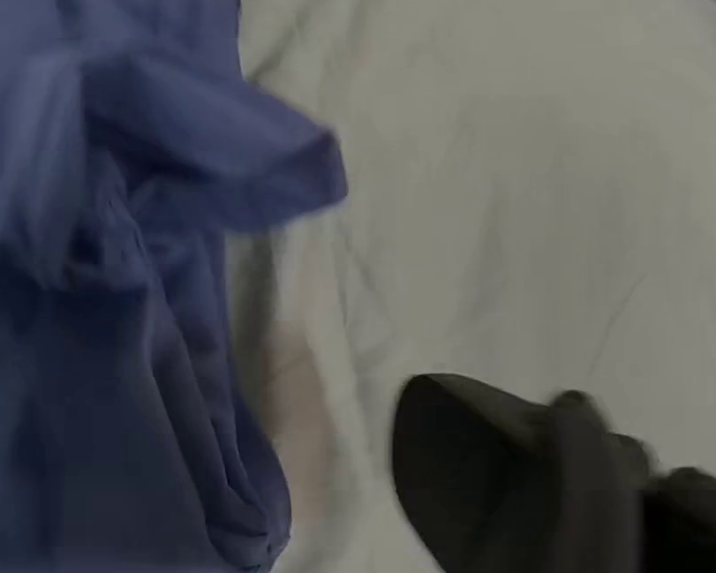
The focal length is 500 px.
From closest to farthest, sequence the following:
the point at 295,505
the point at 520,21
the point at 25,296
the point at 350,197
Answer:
the point at 25,296 → the point at 295,505 → the point at 350,197 → the point at 520,21

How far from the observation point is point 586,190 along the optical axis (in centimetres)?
20.7

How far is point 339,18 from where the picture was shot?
21.2cm

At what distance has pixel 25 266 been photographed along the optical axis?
0.370ft

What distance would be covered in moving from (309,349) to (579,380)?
0.096 m

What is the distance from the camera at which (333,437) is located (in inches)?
5.56

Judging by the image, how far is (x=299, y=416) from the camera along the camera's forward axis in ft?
0.461

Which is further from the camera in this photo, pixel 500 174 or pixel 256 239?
pixel 500 174

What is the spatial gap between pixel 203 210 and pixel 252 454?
6.7 cm

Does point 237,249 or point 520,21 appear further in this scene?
point 520,21

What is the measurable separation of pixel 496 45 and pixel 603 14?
0.119 meters

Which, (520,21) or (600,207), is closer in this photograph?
(600,207)

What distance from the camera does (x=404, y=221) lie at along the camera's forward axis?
0.575ft

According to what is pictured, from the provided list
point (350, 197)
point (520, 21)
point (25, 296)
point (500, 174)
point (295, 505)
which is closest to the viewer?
point (25, 296)

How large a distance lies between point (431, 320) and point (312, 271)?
1.63 inches

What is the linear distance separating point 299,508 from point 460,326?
2.90 inches

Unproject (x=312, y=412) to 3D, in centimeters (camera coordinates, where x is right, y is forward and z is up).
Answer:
(-1.1, 14.2, -3.6)

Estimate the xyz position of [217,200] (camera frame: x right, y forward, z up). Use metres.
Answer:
(-0.039, 0.136, 0.024)

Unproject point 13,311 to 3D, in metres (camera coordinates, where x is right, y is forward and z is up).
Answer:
(-0.086, 0.108, -0.011)

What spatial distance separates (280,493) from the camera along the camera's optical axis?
0.120 m

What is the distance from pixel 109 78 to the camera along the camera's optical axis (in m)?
0.127

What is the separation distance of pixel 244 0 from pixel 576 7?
0.214 meters

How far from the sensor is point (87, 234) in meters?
0.117
